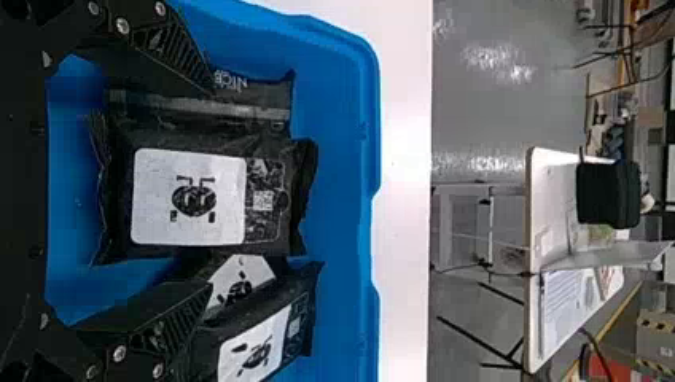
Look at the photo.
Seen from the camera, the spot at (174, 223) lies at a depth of 0.20 m.
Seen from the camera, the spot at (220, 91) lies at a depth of 0.23 m.
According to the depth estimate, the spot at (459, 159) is 2.00 m from the camera.
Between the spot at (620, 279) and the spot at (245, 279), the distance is 1.92 m.
